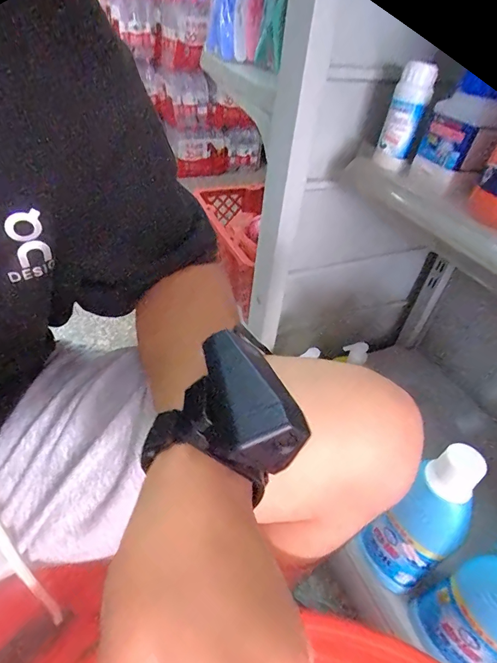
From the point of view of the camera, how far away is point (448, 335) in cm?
56.7

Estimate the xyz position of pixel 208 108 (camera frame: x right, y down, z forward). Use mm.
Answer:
(-163, -917, 1591)

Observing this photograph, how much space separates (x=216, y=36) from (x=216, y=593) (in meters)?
0.73

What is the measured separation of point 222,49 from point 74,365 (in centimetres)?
55.3

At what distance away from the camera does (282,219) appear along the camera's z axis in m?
0.52

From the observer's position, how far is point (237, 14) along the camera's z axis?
58.2 cm

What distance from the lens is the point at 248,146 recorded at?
166.7cm

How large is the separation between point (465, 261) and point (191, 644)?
38.5 centimetres

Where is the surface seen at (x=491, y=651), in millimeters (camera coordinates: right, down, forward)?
(239, 315, 381)

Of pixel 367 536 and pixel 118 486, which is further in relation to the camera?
pixel 367 536

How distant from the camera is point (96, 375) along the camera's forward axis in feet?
1.07

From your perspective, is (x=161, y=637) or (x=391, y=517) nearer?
(x=161, y=637)

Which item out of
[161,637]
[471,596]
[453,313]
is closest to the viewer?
[161,637]

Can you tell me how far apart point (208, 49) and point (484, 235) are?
54.2 cm

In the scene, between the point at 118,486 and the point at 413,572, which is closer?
the point at 118,486

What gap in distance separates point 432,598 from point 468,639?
0.05 meters

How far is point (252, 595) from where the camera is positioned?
144mm

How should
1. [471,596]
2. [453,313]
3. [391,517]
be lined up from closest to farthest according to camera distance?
[471,596]
[391,517]
[453,313]

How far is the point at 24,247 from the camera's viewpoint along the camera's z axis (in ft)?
0.72

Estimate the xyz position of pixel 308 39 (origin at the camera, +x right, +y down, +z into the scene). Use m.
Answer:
(0.061, -0.293, 0.388)

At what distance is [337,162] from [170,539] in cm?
51.4

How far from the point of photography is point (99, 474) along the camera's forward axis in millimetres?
295

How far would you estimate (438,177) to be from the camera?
0.41 m
